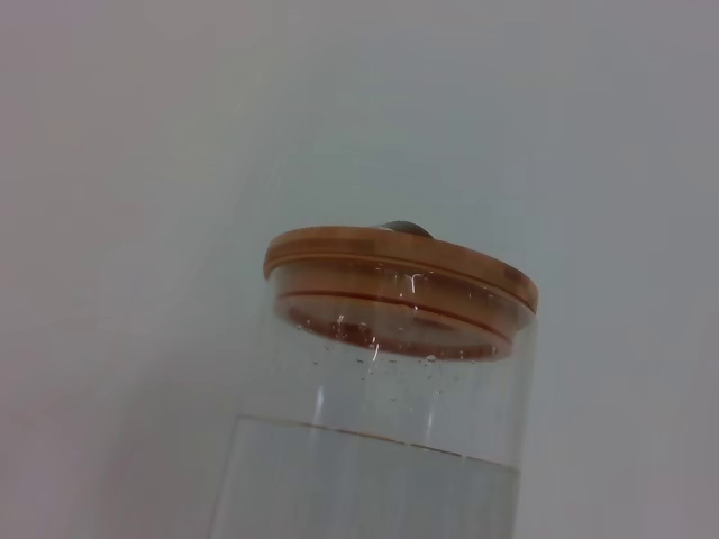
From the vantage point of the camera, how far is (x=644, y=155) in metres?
0.55

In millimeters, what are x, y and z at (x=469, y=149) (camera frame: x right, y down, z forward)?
(88, -93, 517)

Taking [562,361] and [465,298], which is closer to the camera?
[465,298]

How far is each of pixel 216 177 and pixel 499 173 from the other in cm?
21.1

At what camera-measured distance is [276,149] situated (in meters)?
0.48

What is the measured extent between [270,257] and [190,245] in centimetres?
10.8

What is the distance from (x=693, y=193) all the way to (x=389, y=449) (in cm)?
37.7

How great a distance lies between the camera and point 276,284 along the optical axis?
0.37 meters

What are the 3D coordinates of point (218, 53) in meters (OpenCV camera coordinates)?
(-0.093, -0.154, 0.481)

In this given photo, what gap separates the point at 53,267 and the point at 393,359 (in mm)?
225

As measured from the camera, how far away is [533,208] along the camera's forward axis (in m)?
0.52

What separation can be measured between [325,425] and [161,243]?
0.18 metres

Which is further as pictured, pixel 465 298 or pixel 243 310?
pixel 243 310

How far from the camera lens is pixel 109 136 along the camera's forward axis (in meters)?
0.45

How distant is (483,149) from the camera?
520 mm

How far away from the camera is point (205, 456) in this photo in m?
0.43

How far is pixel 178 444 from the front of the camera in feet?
1.42

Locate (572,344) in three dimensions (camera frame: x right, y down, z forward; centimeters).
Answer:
(16.5, 5.4, 51.5)

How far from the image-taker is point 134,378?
0.43m

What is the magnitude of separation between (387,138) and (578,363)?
8.64 inches

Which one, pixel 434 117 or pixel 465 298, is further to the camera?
pixel 434 117
